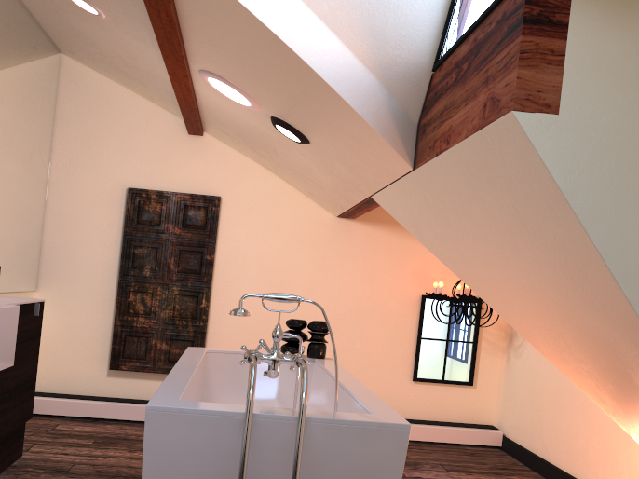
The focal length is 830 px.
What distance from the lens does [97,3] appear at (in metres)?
3.92

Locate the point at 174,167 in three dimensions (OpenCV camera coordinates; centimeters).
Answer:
(-103, -51, 589)

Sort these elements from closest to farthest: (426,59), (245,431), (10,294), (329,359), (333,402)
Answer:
(245,431), (426,59), (333,402), (329,359), (10,294)

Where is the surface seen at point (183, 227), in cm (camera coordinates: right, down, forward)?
(-96, -8, 581)

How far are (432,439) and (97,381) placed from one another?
7.87 ft

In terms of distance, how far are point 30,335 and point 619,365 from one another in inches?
114

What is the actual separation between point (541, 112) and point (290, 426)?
3.76ft

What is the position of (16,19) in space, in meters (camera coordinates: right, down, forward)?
(-1.71, -1.24, 4.74)

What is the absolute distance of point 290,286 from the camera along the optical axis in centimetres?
591

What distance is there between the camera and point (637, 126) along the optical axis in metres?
2.23

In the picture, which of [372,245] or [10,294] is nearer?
[10,294]

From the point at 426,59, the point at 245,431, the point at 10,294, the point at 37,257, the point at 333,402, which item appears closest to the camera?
the point at 245,431

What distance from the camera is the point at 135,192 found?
579 cm

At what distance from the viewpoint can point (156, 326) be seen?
5.74 m

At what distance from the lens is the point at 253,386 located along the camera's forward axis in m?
2.42

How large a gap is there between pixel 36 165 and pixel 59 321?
3.62 feet

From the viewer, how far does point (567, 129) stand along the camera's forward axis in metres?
2.21

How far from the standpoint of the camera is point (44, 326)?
5.73m

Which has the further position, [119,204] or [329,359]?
[119,204]

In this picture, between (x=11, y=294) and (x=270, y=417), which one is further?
(x=11, y=294)

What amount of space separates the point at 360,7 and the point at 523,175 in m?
1.02

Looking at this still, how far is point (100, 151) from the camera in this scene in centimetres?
584

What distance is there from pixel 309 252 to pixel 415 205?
2320 millimetres
